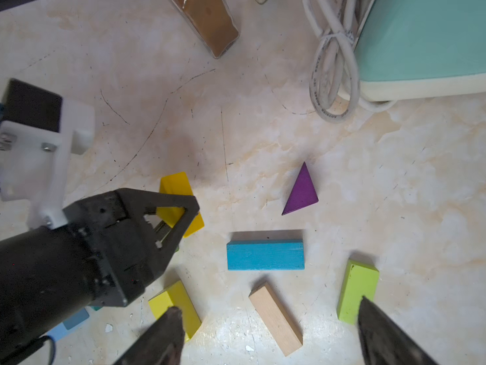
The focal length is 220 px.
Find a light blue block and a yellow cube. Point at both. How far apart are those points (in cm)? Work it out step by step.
Light blue block: at (250, 254), depth ≈ 25.7 cm
Yellow cube: at (173, 297), depth ≈ 26.3 cm
Gap in the image plane ≈ 10.4 cm
Depth gap = 26.3 - 25.7 = 0.6 cm
Straight-line distance = √(gap in the image plane² + depth gap²) = √(10.4² + 0.6²) = 10.4 cm
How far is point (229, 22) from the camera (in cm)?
24.5
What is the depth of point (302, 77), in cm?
26.1
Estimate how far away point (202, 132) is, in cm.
28.1
